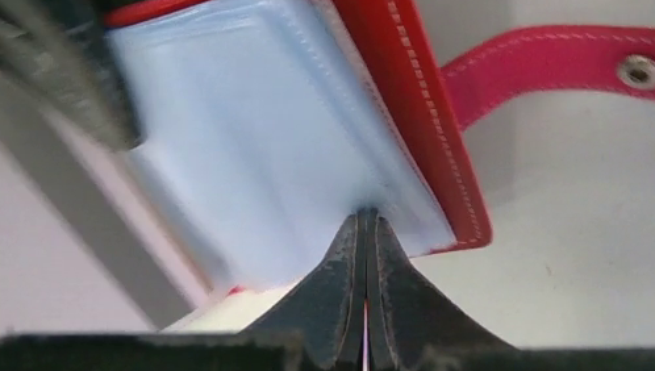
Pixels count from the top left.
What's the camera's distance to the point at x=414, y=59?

106 mm.

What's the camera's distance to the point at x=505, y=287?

190 mm.

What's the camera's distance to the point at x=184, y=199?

152 mm.

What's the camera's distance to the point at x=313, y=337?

75 mm.

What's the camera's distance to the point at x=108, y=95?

116 mm.

